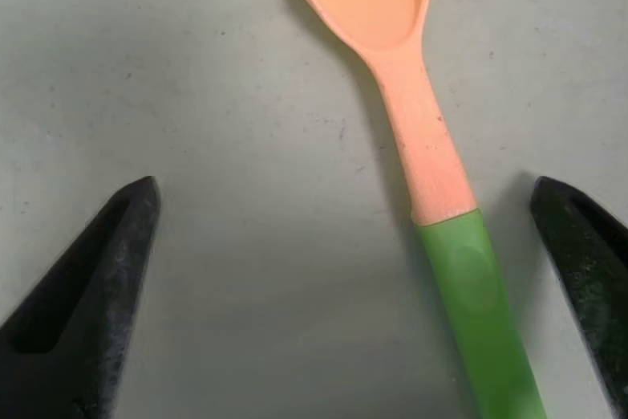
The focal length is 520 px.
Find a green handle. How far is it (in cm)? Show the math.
Position in the image: (458, 245)
Opposite edges: (463, 364), (521, 345)
Size in pixels = sqrt((521 - 463)^2 + (364 - 345)^2) = 61 px
True size: about 1.4 cm
Distance from the camera = focal length * true size / size in pixels = 520 * 1.4 / 61 = 11.9 cm
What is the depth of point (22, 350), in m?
0.076
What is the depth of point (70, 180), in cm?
13.4
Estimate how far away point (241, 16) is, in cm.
13.1
